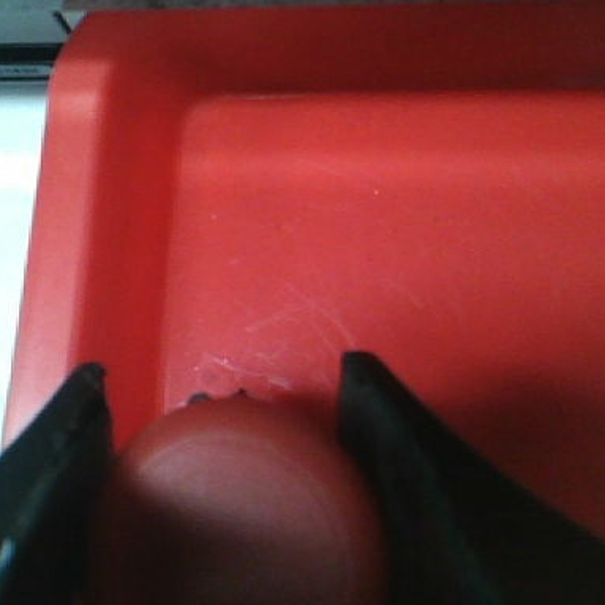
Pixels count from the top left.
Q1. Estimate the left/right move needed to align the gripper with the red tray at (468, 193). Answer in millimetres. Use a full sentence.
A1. Measured sideways from the fingers, the position of the red tray at (468, 193) is 55 mm right.

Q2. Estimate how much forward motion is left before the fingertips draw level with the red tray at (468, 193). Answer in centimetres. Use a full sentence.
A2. Only counting the approach direction, the red tray at (468, 193) is forward of the fingertip plane by 7.3 cm.

